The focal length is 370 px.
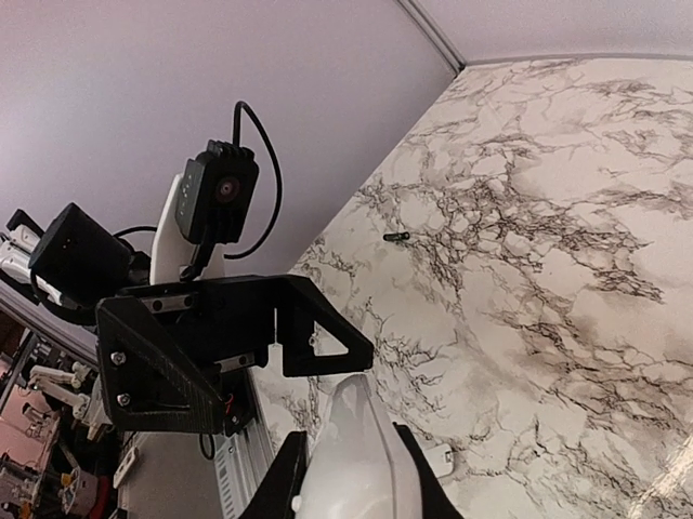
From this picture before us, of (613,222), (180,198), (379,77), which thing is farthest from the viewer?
(379,77)

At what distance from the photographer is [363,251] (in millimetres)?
553

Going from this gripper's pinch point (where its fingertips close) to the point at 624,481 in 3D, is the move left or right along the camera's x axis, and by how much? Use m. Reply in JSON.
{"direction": "right", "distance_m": 0.183}

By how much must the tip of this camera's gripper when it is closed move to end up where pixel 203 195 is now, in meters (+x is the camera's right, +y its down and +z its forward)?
(-0.070, -0.082, 0.083)

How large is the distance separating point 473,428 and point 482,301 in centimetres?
12.5

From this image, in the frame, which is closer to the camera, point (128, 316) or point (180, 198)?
point (128, 316)

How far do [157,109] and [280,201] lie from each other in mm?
293

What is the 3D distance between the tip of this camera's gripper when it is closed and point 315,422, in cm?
34.6

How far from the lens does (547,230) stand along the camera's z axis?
0.330m

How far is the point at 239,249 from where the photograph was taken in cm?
71.8

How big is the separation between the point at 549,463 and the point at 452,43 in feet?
2.629

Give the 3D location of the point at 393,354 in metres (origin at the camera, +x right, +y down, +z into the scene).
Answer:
(0.060, 0.105, 0.390)

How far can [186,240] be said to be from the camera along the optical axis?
0.198m

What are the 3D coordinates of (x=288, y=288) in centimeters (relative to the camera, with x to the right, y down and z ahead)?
(-3.1, 1.9, 23.0)

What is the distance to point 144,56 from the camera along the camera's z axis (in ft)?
1.767

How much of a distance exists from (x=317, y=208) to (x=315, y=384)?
39.8 cm

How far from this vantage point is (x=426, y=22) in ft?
2.250

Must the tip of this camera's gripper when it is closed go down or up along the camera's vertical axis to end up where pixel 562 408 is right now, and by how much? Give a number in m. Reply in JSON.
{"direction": "down", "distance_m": 0.061}

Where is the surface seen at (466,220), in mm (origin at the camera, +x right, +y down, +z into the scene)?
(153, -44, 427)

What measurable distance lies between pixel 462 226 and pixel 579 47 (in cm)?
38.1

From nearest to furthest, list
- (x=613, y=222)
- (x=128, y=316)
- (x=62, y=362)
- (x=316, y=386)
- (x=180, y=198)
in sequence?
1. (x=128, y=316)
2. (x=180, y=198)
3. (x=613, y=222)
4. (x=316, y=386)
5. (x=62, y=362)

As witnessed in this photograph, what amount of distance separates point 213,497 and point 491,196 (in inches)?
21.97

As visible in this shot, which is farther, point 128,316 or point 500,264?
point 500,264

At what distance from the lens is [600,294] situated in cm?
25.3

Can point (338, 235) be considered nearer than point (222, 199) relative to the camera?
No

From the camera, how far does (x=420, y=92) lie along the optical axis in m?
0.755

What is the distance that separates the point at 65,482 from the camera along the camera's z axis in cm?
162.0
